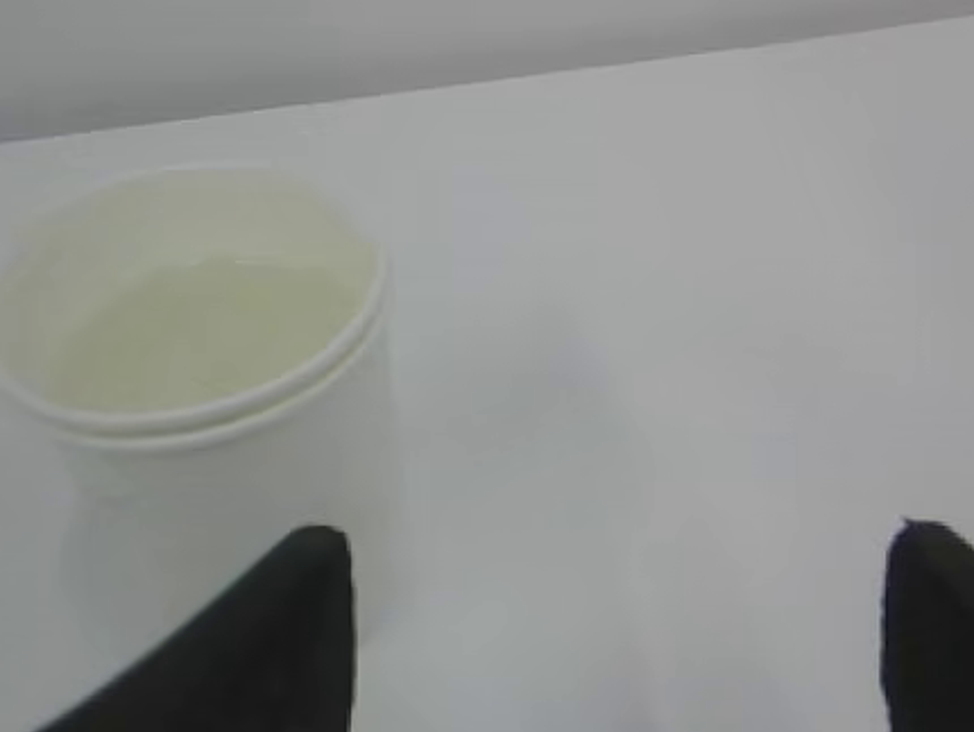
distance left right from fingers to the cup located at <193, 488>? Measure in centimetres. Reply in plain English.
Lining my fingers up with the cup located at <193, 488> takes a sideways move of 6.7 centimetres left.
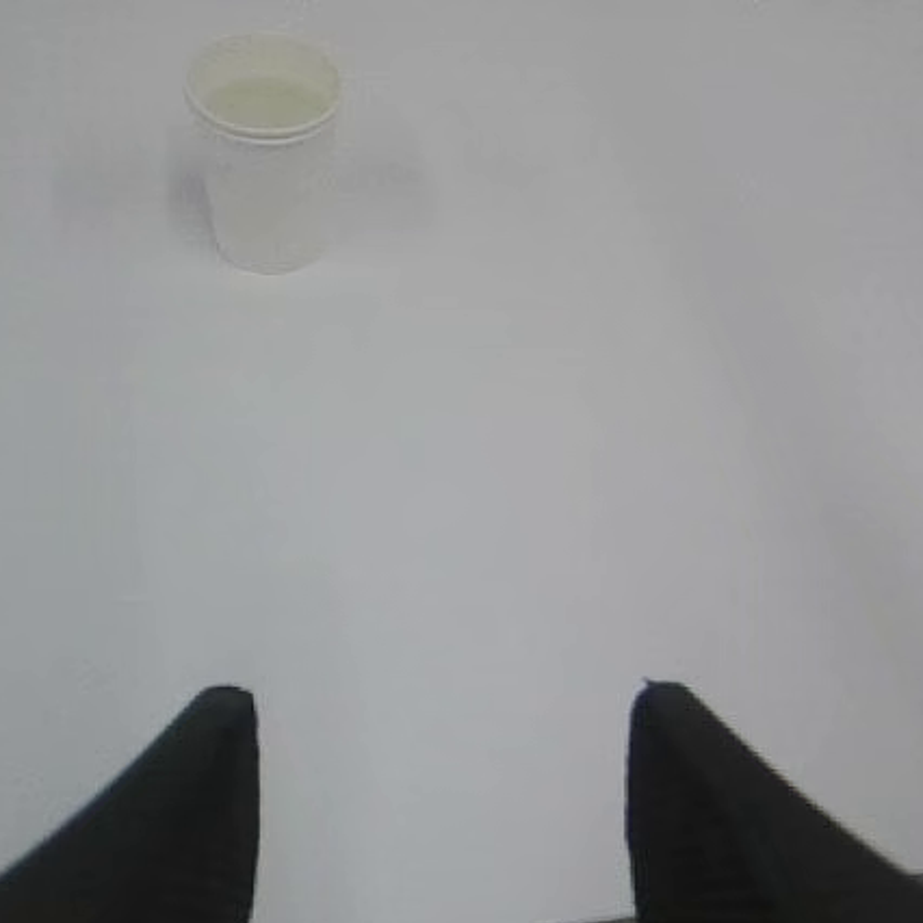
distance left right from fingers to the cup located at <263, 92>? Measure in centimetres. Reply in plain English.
Lining my fingers up with the cup located at <263, 92> takes a sideways move of 7.9 centimetres left.
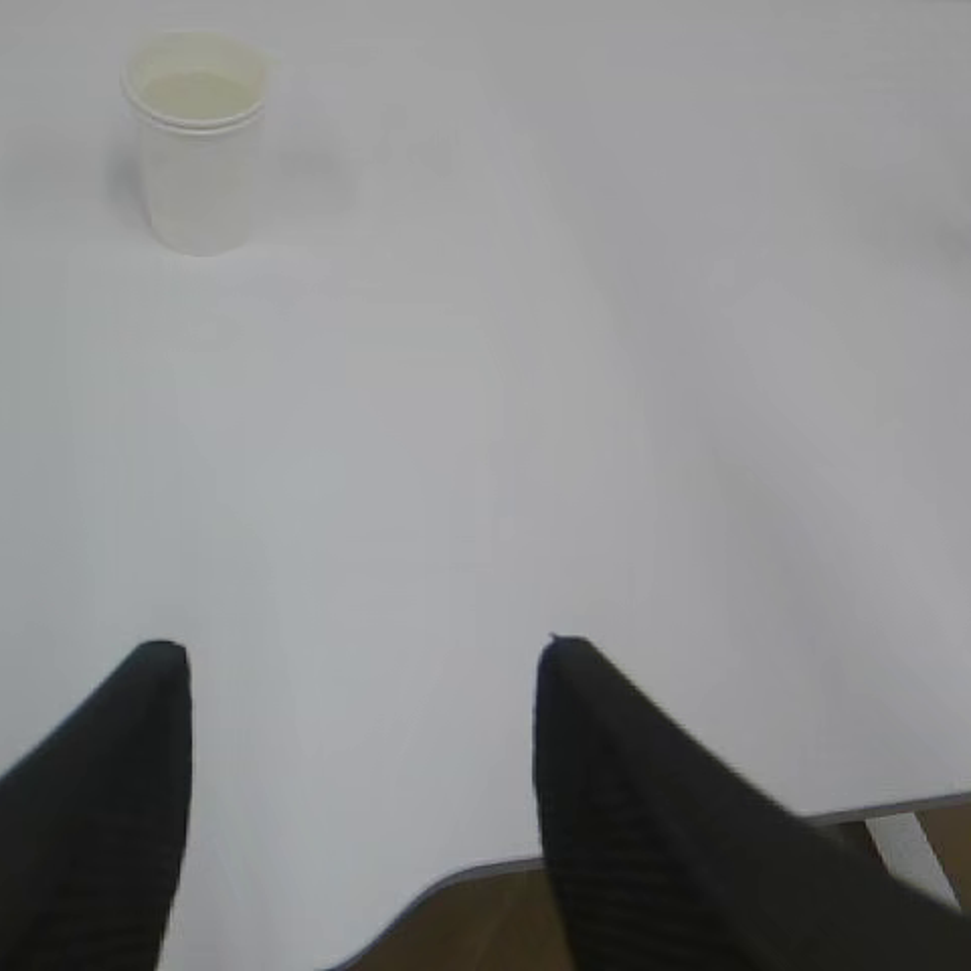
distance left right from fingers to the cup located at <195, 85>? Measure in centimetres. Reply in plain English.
Lining my fingers up with the cup located at <195, 85> takes a sideways move of 7.9 centimetres left.
